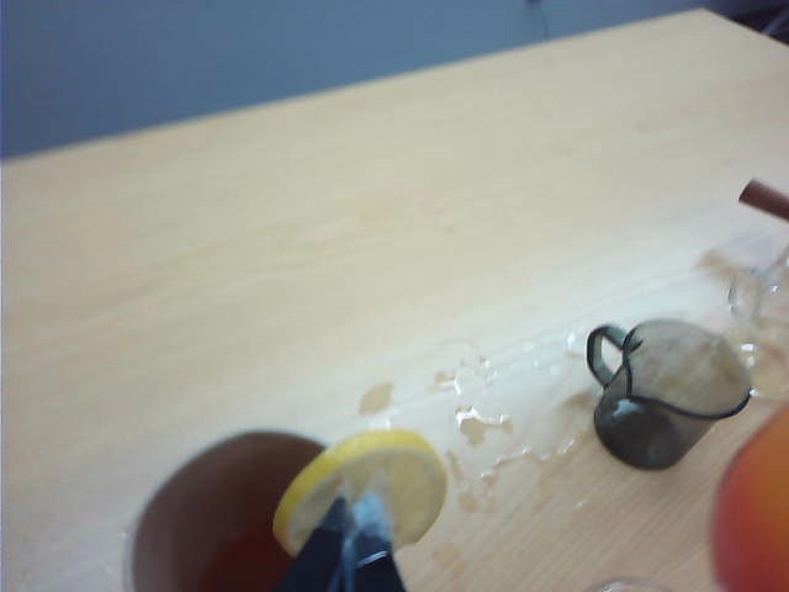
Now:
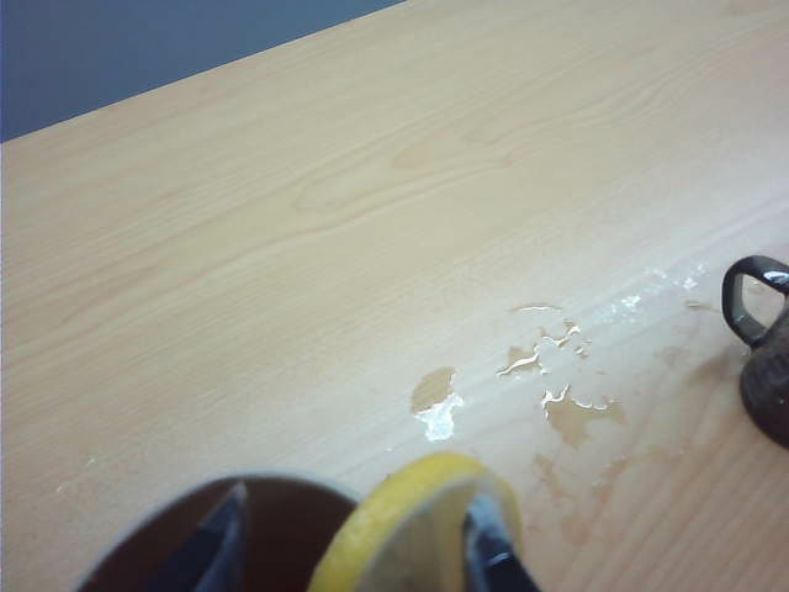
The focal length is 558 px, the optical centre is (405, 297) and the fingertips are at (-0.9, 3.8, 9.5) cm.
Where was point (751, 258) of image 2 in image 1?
[607, 324]
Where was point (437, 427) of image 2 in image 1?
[377, 424]
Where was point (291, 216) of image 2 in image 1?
[276, 252]
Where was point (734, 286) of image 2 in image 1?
[594, 343]
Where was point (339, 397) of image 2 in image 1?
[306, 398]
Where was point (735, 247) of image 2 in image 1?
[608, 314]
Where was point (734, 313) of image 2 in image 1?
[594, 362]
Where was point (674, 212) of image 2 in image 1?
[569, 283]
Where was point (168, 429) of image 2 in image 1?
[169, 411]
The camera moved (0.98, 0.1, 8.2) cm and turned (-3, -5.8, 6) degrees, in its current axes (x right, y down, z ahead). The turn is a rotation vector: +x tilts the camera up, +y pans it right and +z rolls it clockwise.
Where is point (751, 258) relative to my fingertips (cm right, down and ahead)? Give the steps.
In image 1: (607, 324)
Lens distortion: small
Without the rotation = (607, 324) rotated by (3, 5.8, -6) degrees = (674, 270)
Disparity in x = 674 - 751 = -77 px
Pixels from centre = 674 - 405 = 269 px
Depth = (focal length * move right - pixels from centre * move ahead) / disparity = (558 * 0.98 - 269 * 8.2) / (-77) = (546.84 - 2205.8) / (-77) = -1658.96 / (-77) = 21.5 cm
Right of the camera = (x - centre x) * depth / focal length = (751 - 405) * 21.5 / 558 = 13.3 cm
Down from the camera = (y - centre y) * depth / focal length = (258 - 297) * 21.5 / 558 = -1.5 cm
From the fingertips = (right, down, depth) - fingertips = (13.3, -1.5, 21.5) - (-0.9, 3.8, 9.5) = (14.2, -5.3, 12.0) cm
Between the fingers? no
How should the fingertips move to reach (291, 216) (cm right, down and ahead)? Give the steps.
In image 1: (276, 252)
Lens distortion: small
Without the rotation = (276, 252) rotated by (3, 5.8, -6) degrees = (328, 234)
Disparity in x = 328 - 291 = 37 px
Pixels from centre = 328 - 405 = -77 px
Depth = (focal length * move right - pixels from centre * move ahead) / disparity = (558 * 0.98 - (-77) * 8.2) / 37 = (546.84 - (-631.4)) / 37 = 1178.24 / 37 = 31.8 cm
Right of the camera = (x - centre x) * depth / focal length = (291 - 405) * 31.8 / 558 = -6.5 cm
Down from the camera = (y - centre y) * depth / focal length = (216 - 297) * 31.8 / 558 = -4.6 cm
From the fingertips = (right, down, depth) - fingertips = (-6.5, -4.6, 31.8) - (-0.9, 3.8, 9.5) = (-5.6, -8.4, 22.3) cm
Between the fingers? no
